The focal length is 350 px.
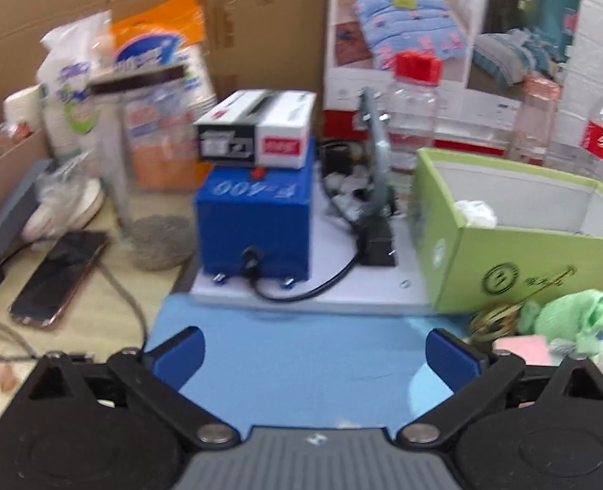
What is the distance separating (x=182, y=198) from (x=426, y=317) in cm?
25.6

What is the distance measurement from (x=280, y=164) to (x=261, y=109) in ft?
0.233

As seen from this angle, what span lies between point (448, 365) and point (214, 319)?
0.221m

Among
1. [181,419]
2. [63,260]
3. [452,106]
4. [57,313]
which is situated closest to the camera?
[181,419]

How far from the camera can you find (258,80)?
461 mm

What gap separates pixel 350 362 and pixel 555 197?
34.8 cm

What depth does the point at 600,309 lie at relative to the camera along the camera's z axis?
18.4 centimetres

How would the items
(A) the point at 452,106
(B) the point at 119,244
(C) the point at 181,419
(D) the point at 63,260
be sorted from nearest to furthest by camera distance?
(C) the point at 181,419, (D) the point at 63,260, (B) the point at 119,244, (A) the point at 452,106

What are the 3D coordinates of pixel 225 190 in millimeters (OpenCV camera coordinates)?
(-62, -45, 281)

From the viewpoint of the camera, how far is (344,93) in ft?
1.480

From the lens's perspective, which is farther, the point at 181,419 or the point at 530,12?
the point at 530,12

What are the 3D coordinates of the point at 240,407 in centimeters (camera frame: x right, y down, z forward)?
(-4.4, 11.4, 22.7)

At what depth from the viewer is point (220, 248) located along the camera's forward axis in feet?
0.969

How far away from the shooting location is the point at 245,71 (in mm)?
451

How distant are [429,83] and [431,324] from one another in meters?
0.255

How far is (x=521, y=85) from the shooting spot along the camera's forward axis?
432 millimetres

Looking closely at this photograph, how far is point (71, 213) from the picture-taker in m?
0.376

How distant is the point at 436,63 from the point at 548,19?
280 mm

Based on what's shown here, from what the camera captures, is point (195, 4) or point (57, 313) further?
point (195, 4)

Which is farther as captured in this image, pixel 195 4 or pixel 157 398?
pixel 195 4

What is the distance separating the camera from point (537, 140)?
1.216 ft

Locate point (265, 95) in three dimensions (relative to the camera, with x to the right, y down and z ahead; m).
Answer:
(-0.044, -0.173, 0.381)

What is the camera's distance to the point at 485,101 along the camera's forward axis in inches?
17.83
